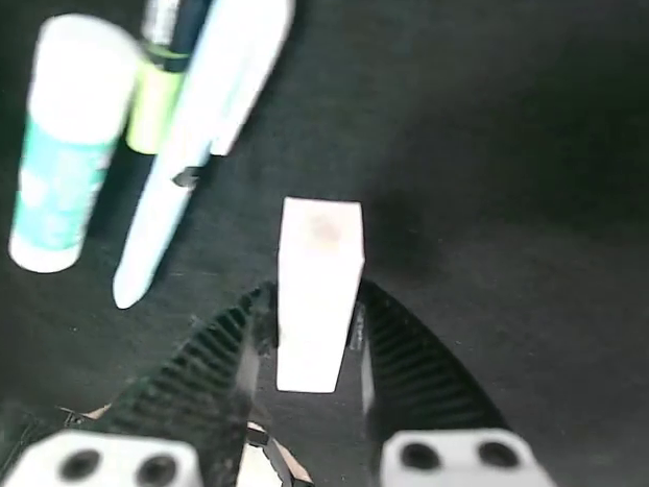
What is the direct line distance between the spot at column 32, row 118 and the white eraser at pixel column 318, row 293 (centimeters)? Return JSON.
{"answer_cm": 7.8}
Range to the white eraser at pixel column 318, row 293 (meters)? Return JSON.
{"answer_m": 0.111}
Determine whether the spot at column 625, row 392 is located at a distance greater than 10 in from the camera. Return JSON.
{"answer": false}
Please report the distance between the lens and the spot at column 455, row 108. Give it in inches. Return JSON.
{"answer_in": 4.3}
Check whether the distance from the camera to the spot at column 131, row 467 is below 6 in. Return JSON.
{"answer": true}
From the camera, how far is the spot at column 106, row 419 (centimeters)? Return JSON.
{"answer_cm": 8.5}
